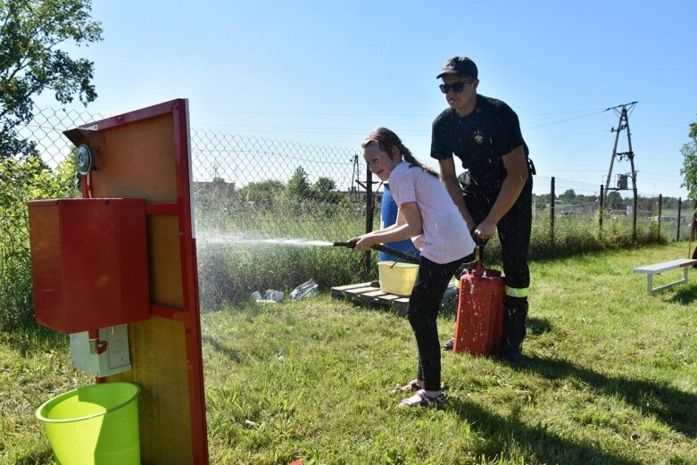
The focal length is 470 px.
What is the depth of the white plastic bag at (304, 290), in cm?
565.6
